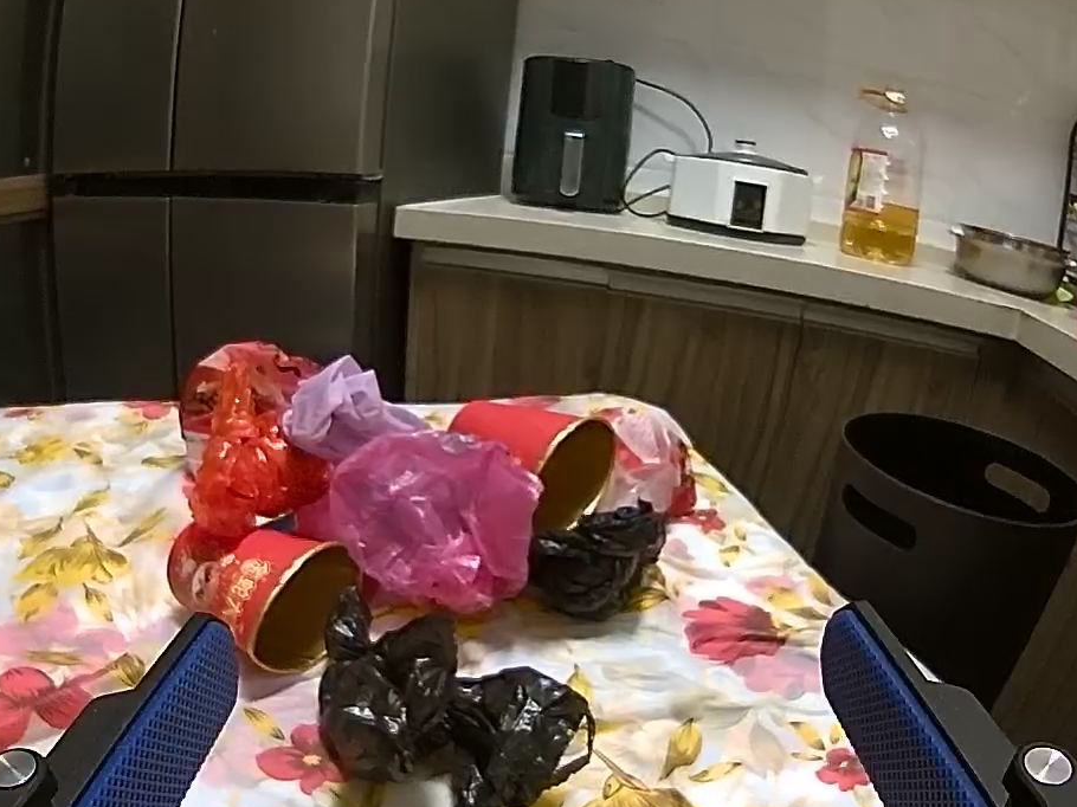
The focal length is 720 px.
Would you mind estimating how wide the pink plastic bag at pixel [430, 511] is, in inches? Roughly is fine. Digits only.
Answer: 4
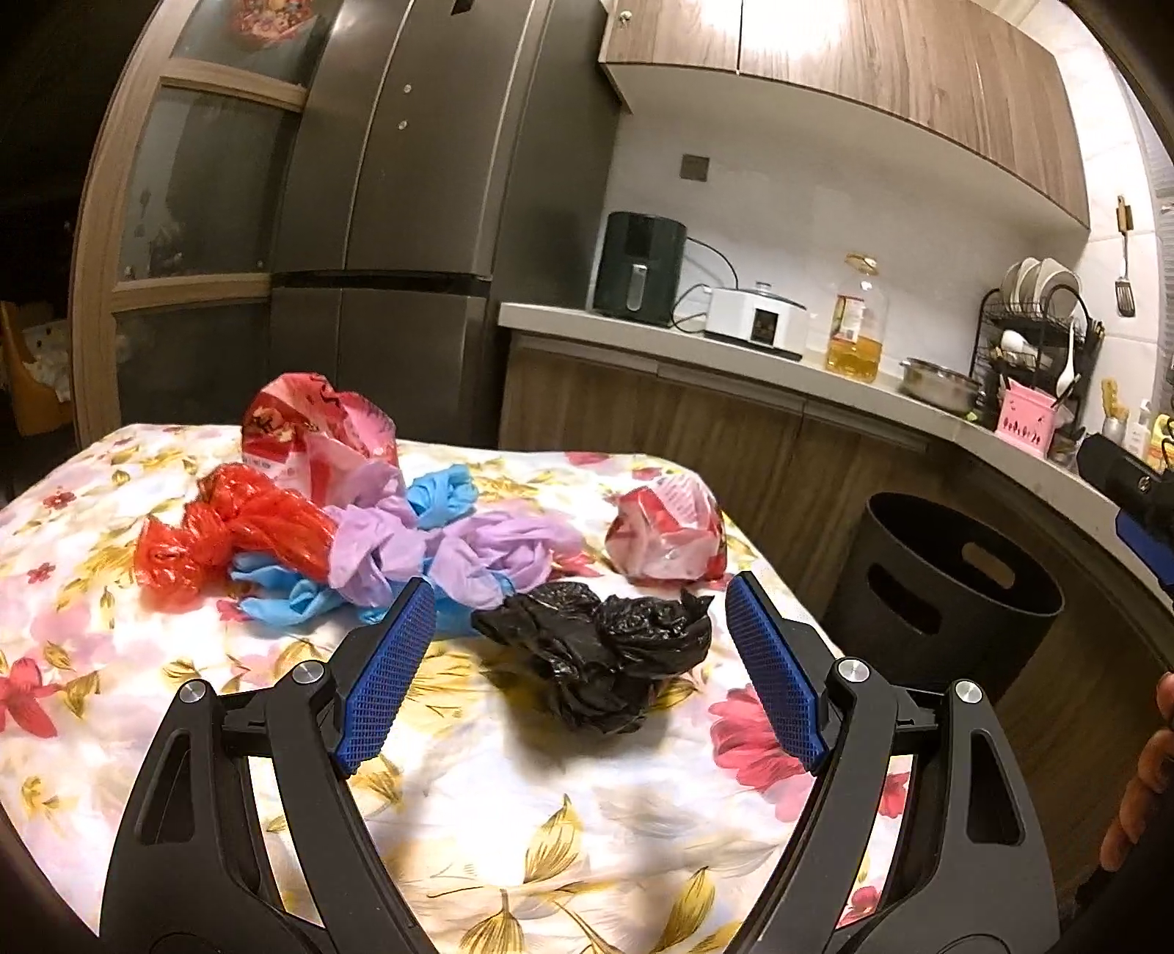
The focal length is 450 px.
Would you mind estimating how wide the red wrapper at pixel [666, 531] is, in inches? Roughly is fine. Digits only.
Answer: 3
